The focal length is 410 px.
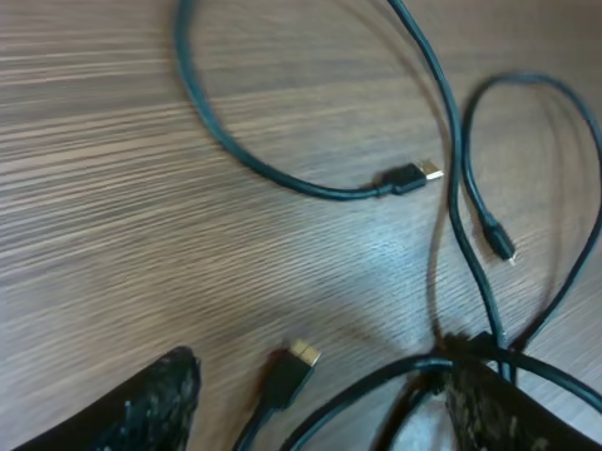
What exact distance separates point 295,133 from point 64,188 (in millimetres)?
100

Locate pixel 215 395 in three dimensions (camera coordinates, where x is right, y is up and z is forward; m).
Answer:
(-0.034, -0.068, 0.165)

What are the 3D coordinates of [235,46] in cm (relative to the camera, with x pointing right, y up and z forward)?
(-3.0, 8.3, 19.1)

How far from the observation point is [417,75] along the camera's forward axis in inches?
9.42

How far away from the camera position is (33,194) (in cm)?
15.0

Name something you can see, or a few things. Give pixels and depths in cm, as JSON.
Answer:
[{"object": "gold-tipped plug", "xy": [301, 352], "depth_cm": 18.1}]

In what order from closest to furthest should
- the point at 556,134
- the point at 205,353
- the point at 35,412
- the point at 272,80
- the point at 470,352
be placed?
the point at 35,412, the point at 205,353, the point at 272,80, the point at 470,352, the point at 556,134

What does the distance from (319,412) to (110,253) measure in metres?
0.111

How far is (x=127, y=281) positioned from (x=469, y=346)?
7.16 inches

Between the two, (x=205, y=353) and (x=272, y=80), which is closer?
(x=205, y=353)

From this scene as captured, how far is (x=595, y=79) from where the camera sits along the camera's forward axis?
33.0cm

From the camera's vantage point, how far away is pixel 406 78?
9.27 inches

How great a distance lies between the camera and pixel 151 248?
16.4 centimetres

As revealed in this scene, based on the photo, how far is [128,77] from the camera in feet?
0.556

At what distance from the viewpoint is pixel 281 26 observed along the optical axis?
8.02 inches

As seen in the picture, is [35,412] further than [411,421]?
No

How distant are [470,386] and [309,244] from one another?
0.118m

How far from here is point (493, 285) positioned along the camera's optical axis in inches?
9.54
